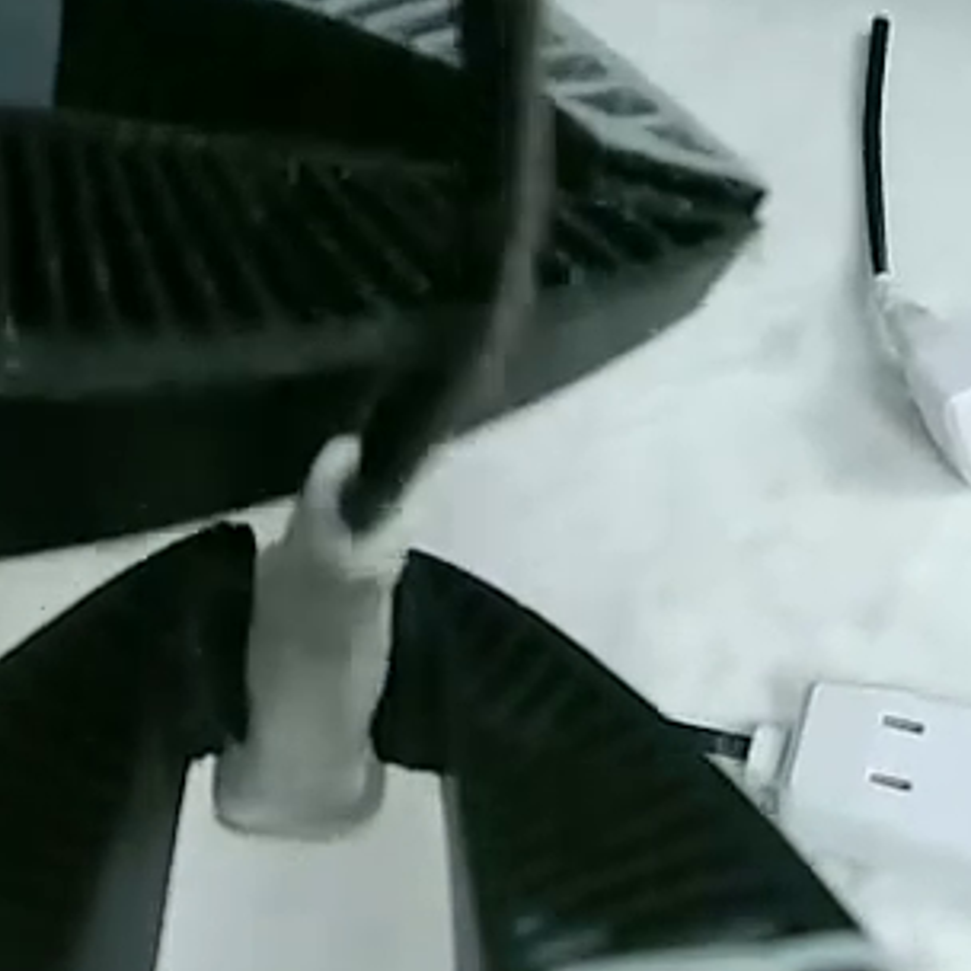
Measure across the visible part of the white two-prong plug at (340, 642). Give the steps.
Actual size ≈ 1.2 cm
Edges: (249, 633), (392, 647)
Size in pixels = sqrt((392 - 249)^2 + (647 - 633)^2) = 144 px
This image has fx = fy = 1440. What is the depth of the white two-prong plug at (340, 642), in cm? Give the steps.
Distance = focal length * actual size / size in pixels = 1440 * 1.2 / 144 = 12.0 cm
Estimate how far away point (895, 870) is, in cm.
26.1
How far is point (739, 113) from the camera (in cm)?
42.5
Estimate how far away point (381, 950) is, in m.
0.27
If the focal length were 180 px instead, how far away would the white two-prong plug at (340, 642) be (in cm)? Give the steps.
Distance = focal length * actual size / size in pixels = 180 * 1.2 / 144 = 1.5 cm
